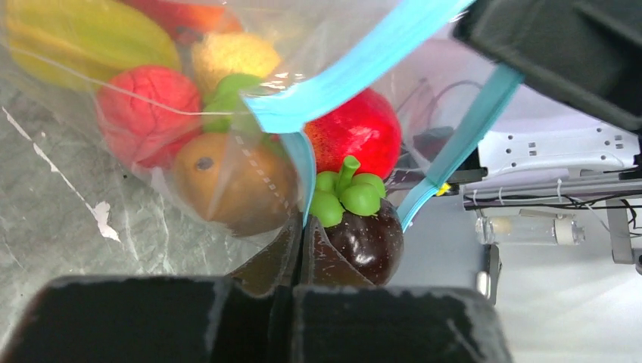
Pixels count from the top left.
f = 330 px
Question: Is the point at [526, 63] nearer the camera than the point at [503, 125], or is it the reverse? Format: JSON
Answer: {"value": "point at [526, 63]"}

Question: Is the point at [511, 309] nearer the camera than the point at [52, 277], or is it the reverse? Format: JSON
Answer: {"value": "point at [52, 277]"}

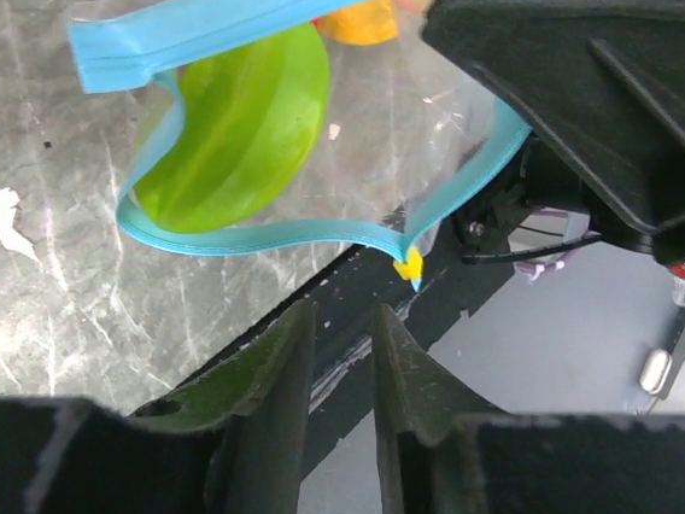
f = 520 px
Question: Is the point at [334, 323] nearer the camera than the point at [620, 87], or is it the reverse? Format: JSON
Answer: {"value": "point at [620, 87]"}

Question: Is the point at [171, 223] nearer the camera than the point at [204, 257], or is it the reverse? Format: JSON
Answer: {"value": "point at [171, 223]"}

